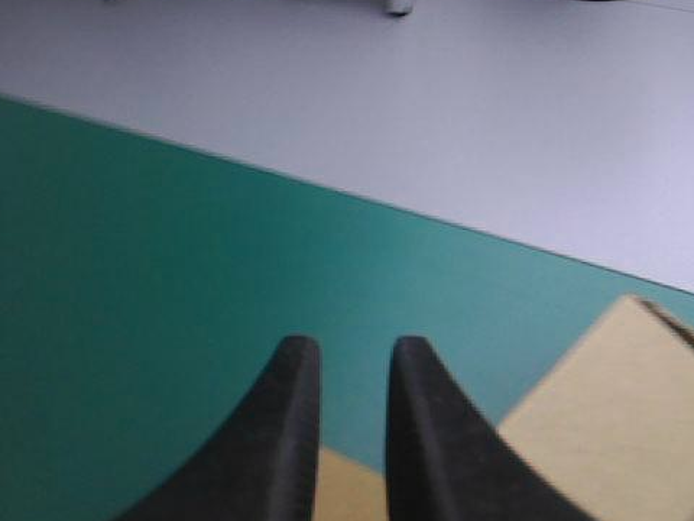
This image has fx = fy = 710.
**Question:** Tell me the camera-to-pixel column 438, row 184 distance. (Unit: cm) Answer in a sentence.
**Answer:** Its depth is about 136.4 centimeters.

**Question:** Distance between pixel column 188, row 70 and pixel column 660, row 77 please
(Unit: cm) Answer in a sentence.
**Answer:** My estimate is 102.9 centimeters.

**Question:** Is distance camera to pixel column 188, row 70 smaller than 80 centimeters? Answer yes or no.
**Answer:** No.

